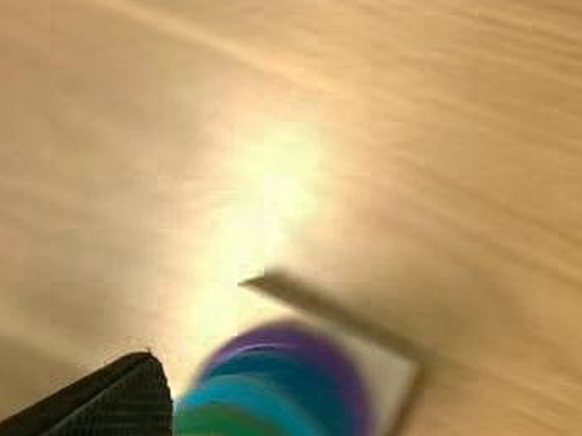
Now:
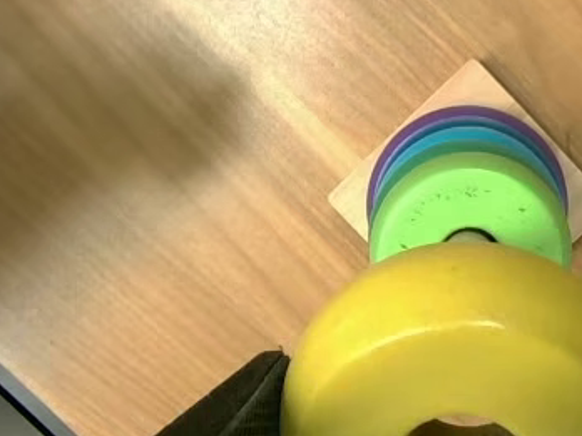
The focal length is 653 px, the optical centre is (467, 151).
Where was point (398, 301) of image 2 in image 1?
moved
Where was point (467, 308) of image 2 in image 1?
moved
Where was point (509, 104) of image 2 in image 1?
[284, 312]
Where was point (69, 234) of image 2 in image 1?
out of view
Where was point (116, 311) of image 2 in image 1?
out of view
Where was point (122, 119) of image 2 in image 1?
out of view
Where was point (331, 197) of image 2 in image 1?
out of view
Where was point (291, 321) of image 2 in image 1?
out of view
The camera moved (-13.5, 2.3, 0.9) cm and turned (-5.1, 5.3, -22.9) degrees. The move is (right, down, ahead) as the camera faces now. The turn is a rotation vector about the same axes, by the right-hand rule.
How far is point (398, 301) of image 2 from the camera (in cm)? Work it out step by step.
In image 1: it moved, so can't triangulate
Estimated depth ≈ 7.8 cm
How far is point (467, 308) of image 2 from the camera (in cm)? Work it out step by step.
In image 1: it moved, so can't triangulate
Estimated depth ≈ 7.5 cm
